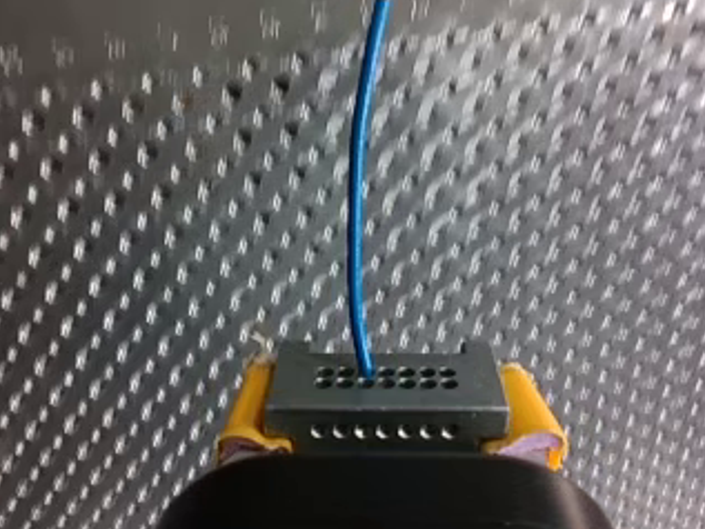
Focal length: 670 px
The spot at (41, 163) to the spot at (192, 381), how far?
1) 21.3 centimetres
2) 35.1 centimetres
3) 7.8 centimetres
4) 12.9 centimetres
4
Using depth, how far is the spot at (697, 485) from the spot at (205, 281)?
1) 18.3 centimetres
2) 66.6 centimetres
3) 35.0 centimetres
3
What is the distance between the camera and the spot at (63, 241)?
1) 30.3 centimetres
2) 53.2 centimetres
1
Checking: how far is the spot at (76, 365) from the spot at (666, 330)?
1) 31.1 centimetres
2) 44.6 centimetres
1
How far away does the spot at (697, 485) sit from the point where this was shot?
1) 11.3 centimetres
2) 43.6 centimetres
3) 27.8 centimetres
4) 17.7 centimetres
2
